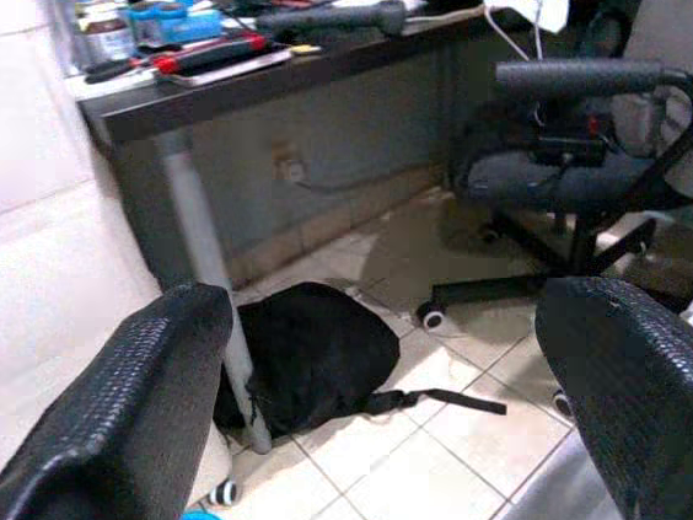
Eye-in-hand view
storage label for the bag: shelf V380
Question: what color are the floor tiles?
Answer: off-white or beige

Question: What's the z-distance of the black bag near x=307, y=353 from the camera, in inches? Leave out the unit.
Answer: 36.5

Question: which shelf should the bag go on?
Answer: the bag should go on shelf V380.

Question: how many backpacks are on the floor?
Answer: there is one backpack on the floor.

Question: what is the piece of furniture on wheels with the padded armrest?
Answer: an office chair

